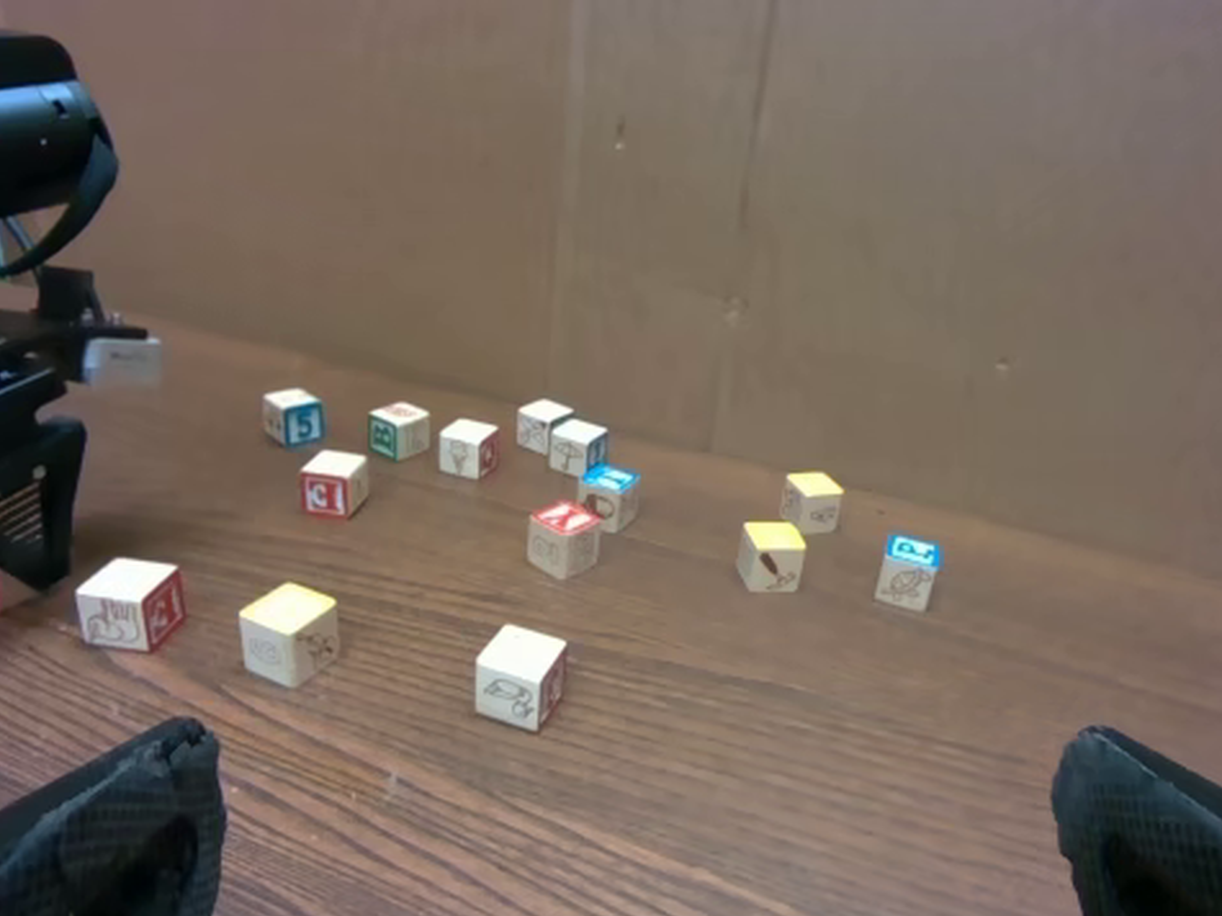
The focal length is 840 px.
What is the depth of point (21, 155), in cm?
31.2
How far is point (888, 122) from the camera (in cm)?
53.7
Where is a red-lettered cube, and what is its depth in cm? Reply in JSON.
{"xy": [338, 472], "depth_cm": 49.4}
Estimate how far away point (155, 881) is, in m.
0.08
